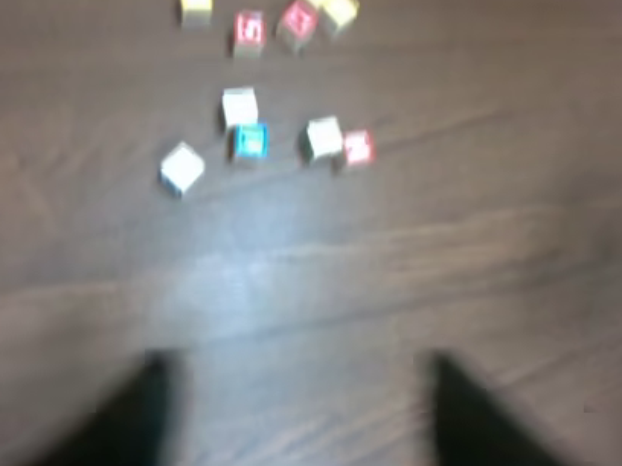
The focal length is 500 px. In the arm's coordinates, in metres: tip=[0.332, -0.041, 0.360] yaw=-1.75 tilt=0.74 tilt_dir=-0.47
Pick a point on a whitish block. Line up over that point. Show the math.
Whitish block: at (323, 131)
Going straight down, the gripper lands at: (186, 334)
Gap right in the image: about 0.121 m
Gap up in the image: about 0.196 m
Image right, in the arm's axes = (cos(yaw), sin(yaw)) = (cos(-1.75), sin(-1.75)) = (-0.178, -0.984)
Image up, in the arm's axes = (-sin(yaw), cos(yaw)) = (0.984, -0.178)
Move = gap right * image right + gap up * image up = 0.121 * (-0.178, -0.984) + 0.196 * (0.984, -0.178) = (0.171, -0.154) m
Target = tip + move = (0.332, -0.041) + (0.171, -0.154) = (0.503, -0.195) m
Length of the move = sqrt(0.171^2 + (-0.154)^2) = 0.230 m
Already lined up (within 0.02 m)? 0.230 >= 0.02, so no
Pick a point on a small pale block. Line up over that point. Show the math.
Small pale block: at (185, 166)
Going straight down, the gripper lands at: (186, 334)
Gap right in the image: about -0.011 m
Gap up in the image: about 0.147 m
Image right, in the arm's axes = (cos(yaw), sin(yaw)) = (cos(-1.75), sin(-1.75)) = (-0.178, -0.984)
Image up, in the arm's axes = (-sin(yaw), cos(yaw)) = (0.984, -0.178)
Move = gap right * image right + gap up * image up = -0.011 * (-0.178, -0.984) + 0.147 * (0.984, -0.178) = (0.147, -0.015) m
Target = tip + move = (0.332, -0.041) + (0.147, -0.015) = (0.479, -0.056) m
Length of the move = sqrt(0.147^2 + (-0.015)^2) = 0.148 m
Already lined up (within 0.02 m)? 0.148 >= 0.02, so no
